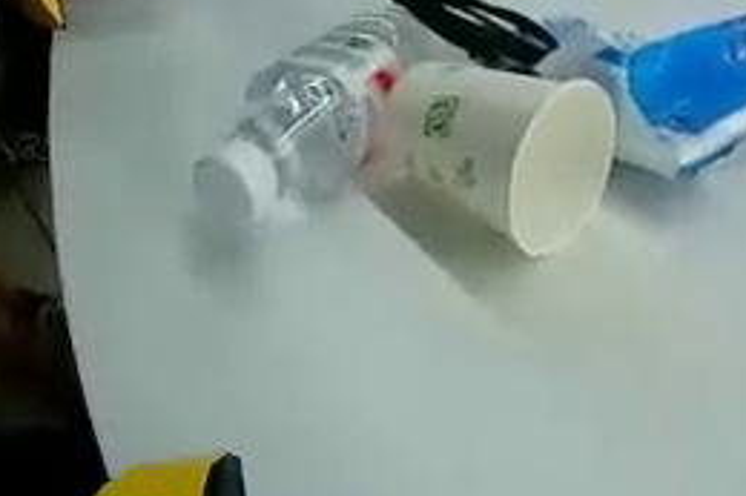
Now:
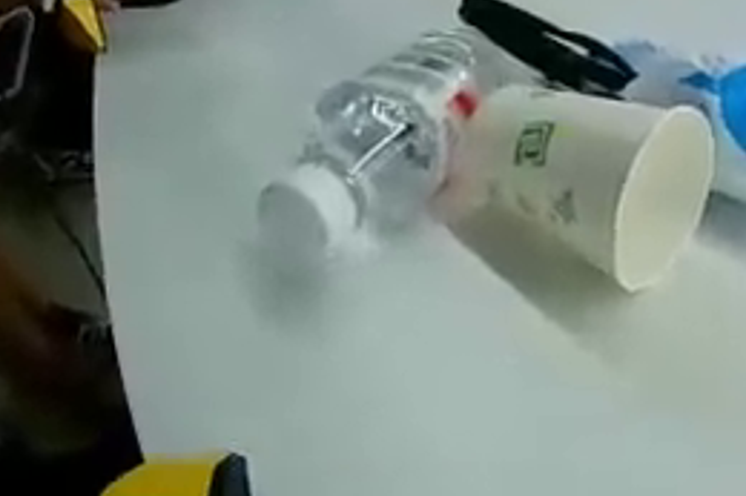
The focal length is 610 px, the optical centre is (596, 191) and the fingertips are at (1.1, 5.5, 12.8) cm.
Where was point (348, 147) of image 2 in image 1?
[277, 122]
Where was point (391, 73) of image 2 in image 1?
[318, 52]
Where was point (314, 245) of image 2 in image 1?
[241, 214]
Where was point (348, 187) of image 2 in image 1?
[273, 160]
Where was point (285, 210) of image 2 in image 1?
[215, 183]
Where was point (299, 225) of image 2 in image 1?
[228, 196]
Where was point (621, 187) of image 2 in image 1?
[513, 156]
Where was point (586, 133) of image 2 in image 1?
[489, 106]
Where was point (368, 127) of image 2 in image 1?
[296, 103]
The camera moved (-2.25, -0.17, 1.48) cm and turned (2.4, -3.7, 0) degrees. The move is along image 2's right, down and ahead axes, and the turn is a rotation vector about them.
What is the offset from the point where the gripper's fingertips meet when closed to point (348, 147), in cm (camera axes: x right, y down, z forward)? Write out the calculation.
Same point in image 1: (277, 122)
Lens distortion: too large to triangulate
Depth by eye ~ 21.9 cm
Right of the camera ~ -9.5 cm
Down from the camera ~ -1.7 cm
Offset = (right, down, depth) - fingertips = (-9.5, -1.7, 21.9) - (1.1, 5.5, 12.8) = (-10.6, -7.2, 9.1) cm
Between the fingers? no
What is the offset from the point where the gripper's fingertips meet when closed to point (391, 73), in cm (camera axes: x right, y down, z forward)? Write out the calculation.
Same point in image 1: (318, 52)
Lens distortion: too large to triangulate
Depth by eye ~ 25.5 cm
Right of the camera ~ -9.0 cm
Down from the camera ~ -5.2 cm
Offset = (right, down, depth) - fingertips = (-9.0, -5.2, 25.5) - (1.1, 5.5, 12.8) = (-10.1, -10.7, 12.7) cm
Between the fingers? no
